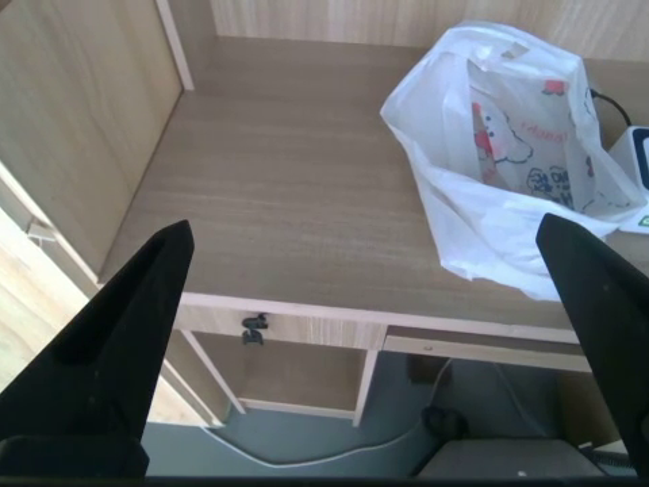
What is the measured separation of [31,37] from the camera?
349mm

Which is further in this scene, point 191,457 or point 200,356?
point 191,457

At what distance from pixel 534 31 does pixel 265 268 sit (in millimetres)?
531

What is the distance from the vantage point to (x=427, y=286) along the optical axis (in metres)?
0.47

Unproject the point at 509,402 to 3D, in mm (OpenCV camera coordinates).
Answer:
(434, 376, 1064)

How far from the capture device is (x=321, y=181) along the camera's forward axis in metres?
0.55

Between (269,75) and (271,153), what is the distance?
0.16m

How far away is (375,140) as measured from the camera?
592mm

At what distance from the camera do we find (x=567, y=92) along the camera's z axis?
565 mm

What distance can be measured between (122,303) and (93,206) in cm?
40.7

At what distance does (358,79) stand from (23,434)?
66.1 centimetres

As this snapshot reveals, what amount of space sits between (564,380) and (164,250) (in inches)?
45.75

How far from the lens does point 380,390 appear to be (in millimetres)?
1084

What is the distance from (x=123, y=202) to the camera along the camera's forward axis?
50.7 cm

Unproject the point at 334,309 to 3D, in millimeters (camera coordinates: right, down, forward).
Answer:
(9, 66, 454)

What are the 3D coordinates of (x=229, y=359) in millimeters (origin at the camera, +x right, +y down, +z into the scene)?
(-183, 222, 860)

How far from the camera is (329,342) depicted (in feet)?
1.87

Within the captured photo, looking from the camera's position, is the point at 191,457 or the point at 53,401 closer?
the point at 53,401

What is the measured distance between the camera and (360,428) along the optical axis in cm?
103.1

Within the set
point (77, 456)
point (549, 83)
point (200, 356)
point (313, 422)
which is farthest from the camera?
point (313, 422)

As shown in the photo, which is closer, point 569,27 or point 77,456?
point 77,456

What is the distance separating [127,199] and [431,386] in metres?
0.84

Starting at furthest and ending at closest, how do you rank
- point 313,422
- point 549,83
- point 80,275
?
point 313,422
point 549,83
point 80,275
